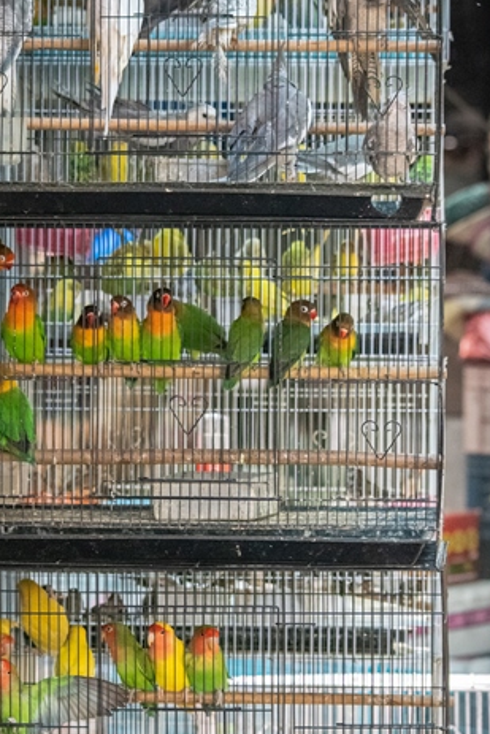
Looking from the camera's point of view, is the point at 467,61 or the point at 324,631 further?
the point at 467,61

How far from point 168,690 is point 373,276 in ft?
3.91

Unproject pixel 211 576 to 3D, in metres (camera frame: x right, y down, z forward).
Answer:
(-0.08, 0.49, 6.03)

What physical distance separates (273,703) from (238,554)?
1.19 ft

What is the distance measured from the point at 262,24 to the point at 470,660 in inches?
83.2

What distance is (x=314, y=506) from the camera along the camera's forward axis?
5.55 meters

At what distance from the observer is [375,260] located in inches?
234

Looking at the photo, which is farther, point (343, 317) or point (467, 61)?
point (467, 61)

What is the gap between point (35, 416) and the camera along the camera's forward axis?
5875 millimetres

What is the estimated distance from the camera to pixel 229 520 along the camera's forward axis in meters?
5.15

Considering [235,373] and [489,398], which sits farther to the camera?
[489,398]

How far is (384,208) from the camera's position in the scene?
198 inches

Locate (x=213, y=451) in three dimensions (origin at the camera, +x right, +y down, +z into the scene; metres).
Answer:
(-0.06, 0.17, 5.16)

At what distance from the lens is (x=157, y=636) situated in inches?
204

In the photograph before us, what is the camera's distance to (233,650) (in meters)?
5.80

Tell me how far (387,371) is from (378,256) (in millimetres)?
717

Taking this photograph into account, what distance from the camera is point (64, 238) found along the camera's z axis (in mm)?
6107

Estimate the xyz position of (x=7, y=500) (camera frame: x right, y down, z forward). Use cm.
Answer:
(-49, 27, 532)

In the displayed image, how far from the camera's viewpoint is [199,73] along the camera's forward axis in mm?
5307

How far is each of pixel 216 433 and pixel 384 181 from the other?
113 centimetres

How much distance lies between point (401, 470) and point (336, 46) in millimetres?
971
